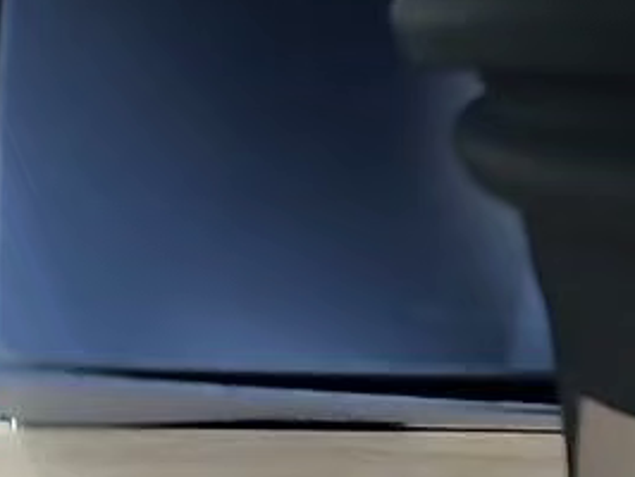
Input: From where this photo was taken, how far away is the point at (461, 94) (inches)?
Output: The point at (461, 94) appears at a camera distance of 3.9in.
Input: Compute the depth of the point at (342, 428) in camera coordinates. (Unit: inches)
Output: In camera coordinates, the point at (342, 428) has a depth of 5.5in.
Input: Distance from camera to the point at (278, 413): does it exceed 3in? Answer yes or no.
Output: yes
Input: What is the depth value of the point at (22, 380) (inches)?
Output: The camera sees the point at (22, 380) at a depth of 3.2in.
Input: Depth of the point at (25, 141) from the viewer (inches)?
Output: In camera coordinates, the point at (25, 141) has a depth of 3.4in.
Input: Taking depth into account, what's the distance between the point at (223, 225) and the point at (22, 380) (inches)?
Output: Measured point to point, the point at (223, 225) and the point at (22, 380) are 1.2in apart.
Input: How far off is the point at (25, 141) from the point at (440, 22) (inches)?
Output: In the real scene, the point at (440, 22) and the point at (25, 141) are separated by 1.9in, point to point.
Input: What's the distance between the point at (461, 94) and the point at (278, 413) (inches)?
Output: The distance from the point at (461, 94) to the point at (278, 413) is 2.0in.
